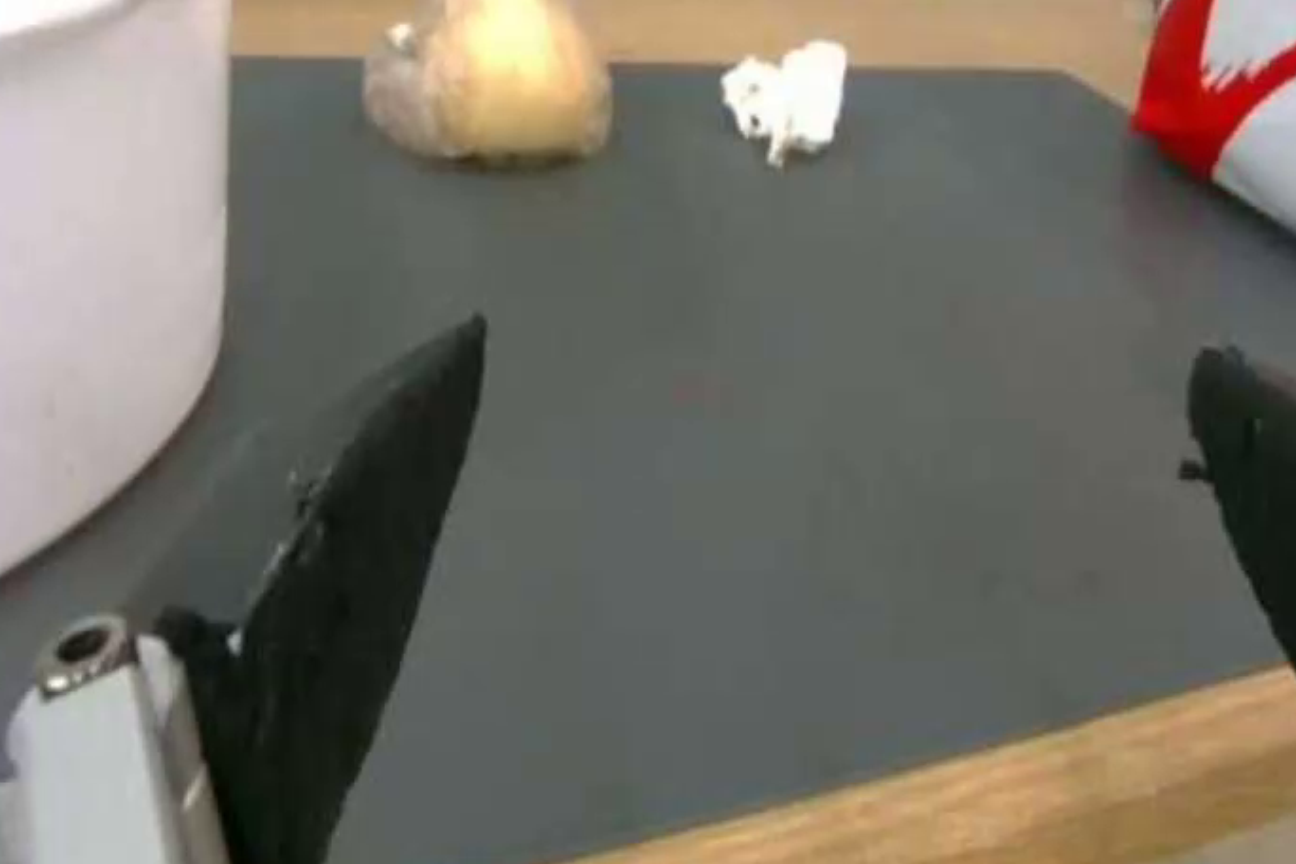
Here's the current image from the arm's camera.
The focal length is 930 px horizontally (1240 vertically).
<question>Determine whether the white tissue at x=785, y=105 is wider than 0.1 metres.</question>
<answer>No.</answer>
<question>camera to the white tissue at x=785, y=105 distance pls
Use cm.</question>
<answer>43</answer>
